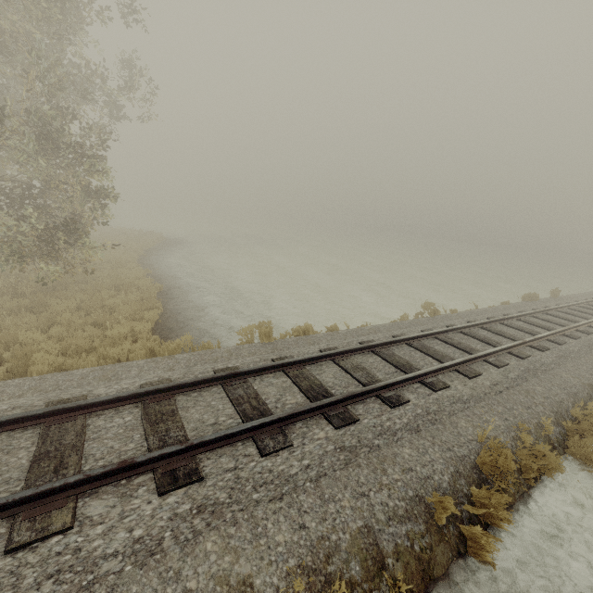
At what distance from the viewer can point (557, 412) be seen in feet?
22.3

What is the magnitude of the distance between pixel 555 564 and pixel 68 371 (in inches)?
365

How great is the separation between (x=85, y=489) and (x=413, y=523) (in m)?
4.24

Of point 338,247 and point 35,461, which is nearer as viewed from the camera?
point 35,461

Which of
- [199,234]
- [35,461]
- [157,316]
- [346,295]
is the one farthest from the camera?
[199,234]

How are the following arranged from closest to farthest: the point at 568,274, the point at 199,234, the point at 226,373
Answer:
1. the point at 226,373
2. the point at 199,234
3. the point at 568,274

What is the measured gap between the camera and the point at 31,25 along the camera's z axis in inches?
341

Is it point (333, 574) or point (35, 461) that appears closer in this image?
point (333, 574)

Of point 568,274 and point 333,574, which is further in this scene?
point 568,274

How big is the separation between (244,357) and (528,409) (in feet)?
21.8

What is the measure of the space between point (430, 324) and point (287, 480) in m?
8.71

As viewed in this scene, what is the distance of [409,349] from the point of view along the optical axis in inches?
338

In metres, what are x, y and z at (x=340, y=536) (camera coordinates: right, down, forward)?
(0.54, 2.95, 3.65)

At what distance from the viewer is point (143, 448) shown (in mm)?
4332

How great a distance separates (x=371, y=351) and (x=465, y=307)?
13337 mm

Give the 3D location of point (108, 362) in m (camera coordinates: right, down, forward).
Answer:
(-4.55, 1.61, 7.20)

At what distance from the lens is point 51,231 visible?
33.8ft

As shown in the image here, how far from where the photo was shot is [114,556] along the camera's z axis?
3111 millimetres

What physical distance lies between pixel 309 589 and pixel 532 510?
14.3 ft

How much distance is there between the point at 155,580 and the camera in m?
3.01

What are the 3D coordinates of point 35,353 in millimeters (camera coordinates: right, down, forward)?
(-5818, 1271, 6613)

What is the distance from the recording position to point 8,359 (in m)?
6.51
